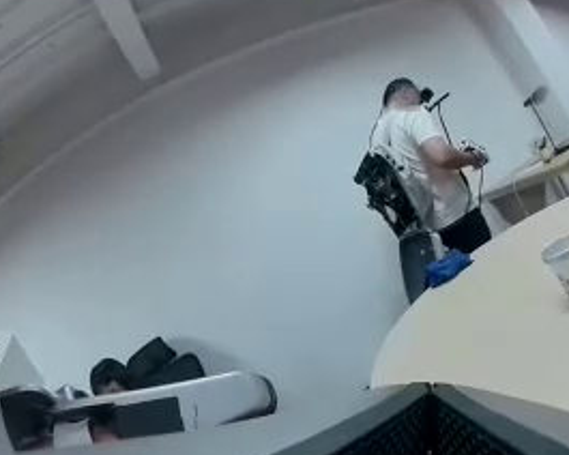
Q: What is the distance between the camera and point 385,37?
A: 234 cm
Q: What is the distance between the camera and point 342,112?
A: 227 cm
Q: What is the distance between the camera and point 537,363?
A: 32 cm
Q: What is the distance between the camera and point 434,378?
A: 49 cm
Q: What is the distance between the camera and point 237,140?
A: 227 cm
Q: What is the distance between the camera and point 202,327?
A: 215 cm
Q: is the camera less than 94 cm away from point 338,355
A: no
